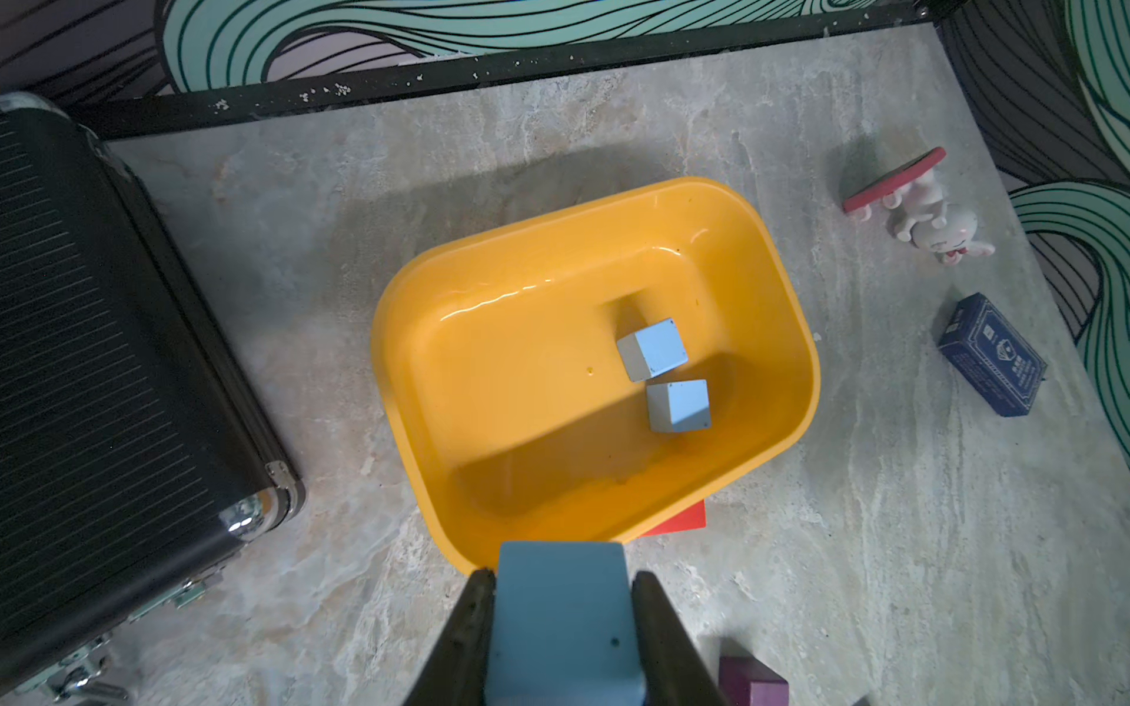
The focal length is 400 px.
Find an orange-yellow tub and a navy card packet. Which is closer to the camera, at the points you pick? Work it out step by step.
Orange-yellow tub: at (519, 378), depth: about 26.3 cm
Navy card packet: at (990, 355), depth: about 35.0 cm
Compare the depths: 26.3 < 35.0
Closer: orange-yellow tub
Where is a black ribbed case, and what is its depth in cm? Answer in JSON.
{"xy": [92, 366], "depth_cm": 16.0}
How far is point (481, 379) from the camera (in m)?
0.257
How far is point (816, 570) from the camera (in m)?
0.298
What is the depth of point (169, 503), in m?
0.160
